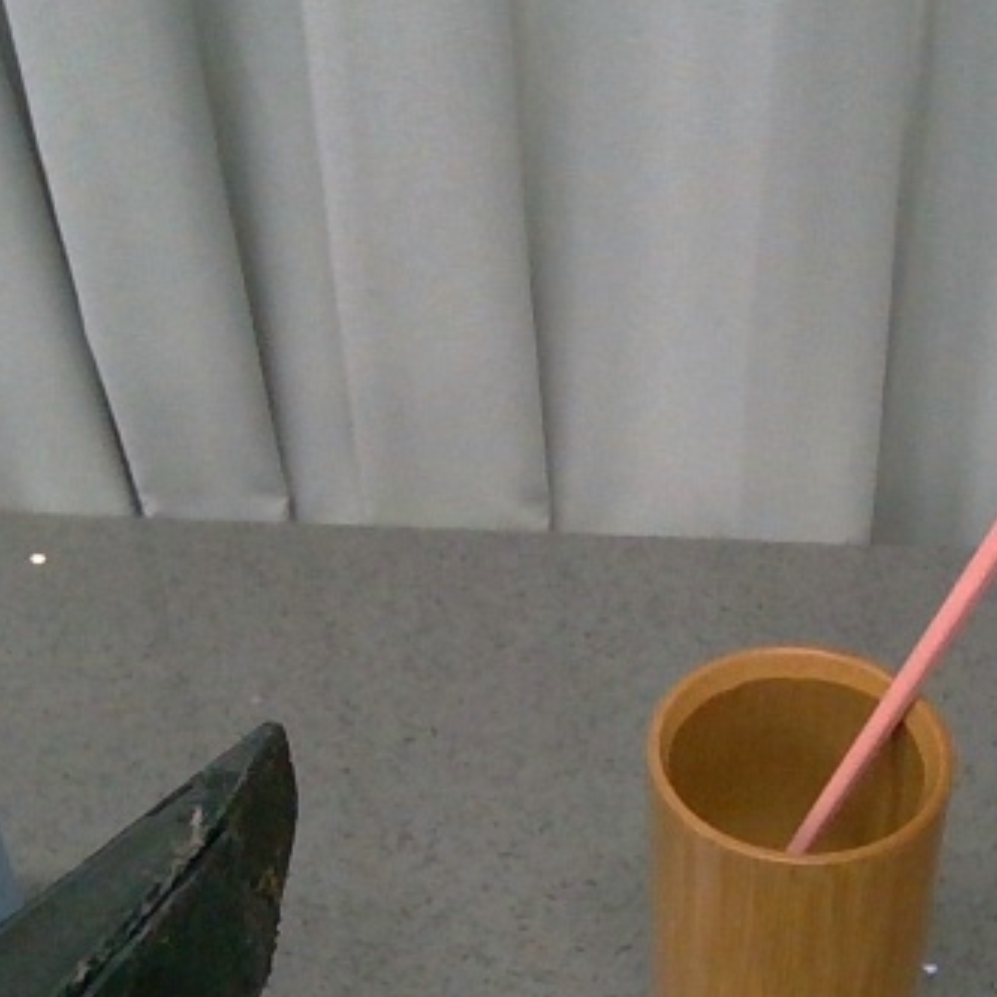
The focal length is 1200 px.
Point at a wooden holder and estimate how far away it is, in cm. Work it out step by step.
Position in the image: (787, 953)
Edge pixels: (655, 902), (929, 902)
Size in pixels = 929 - 655 = 274 px
True size: about 7.0 cm
Depth = focal length * true size / size in pixels = 1200 * 7.0 / 274 = 30.7 cm
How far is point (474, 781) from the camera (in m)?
0.48
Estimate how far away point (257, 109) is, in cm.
54.3
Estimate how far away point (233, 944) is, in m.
0.09
